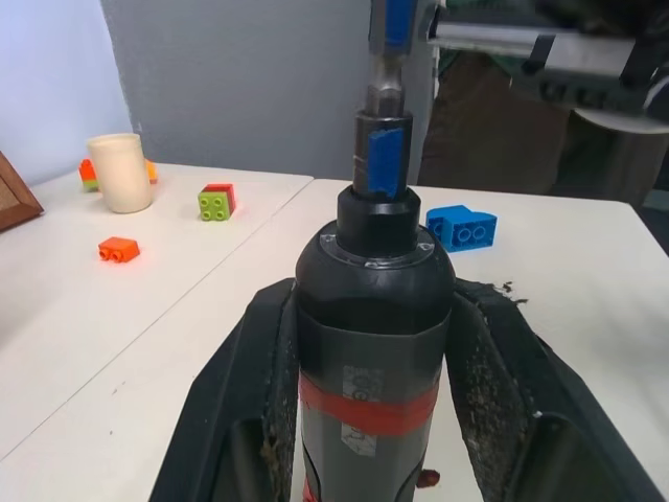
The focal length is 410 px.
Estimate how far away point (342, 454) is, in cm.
9.4
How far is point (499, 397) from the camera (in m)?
0.066
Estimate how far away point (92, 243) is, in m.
0.445
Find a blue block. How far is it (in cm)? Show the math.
Location: (463, 229)
Edge pixels: (459, 205), (465, 249)
Size in pixels = √((465 - 459)² + (249 - 205)²) = 44 px
True size ≈ 4.4 cm
Distance from the camera = focal length × true size / size in pixels = 410 × 4.4 / 44 = 41.0 cm
